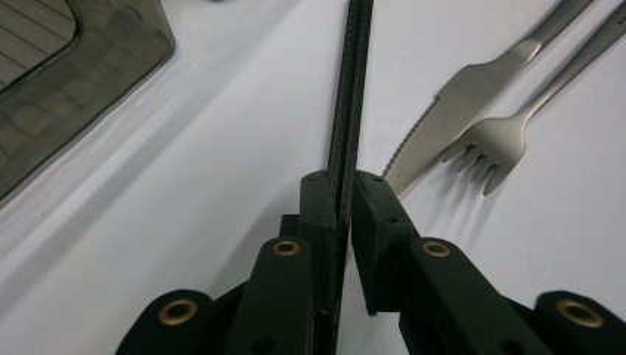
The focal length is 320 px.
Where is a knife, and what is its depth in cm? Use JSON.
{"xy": [482, 80], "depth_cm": 15.1}
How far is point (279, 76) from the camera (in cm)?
14.9
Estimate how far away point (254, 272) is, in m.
0.061
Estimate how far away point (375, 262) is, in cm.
7.5
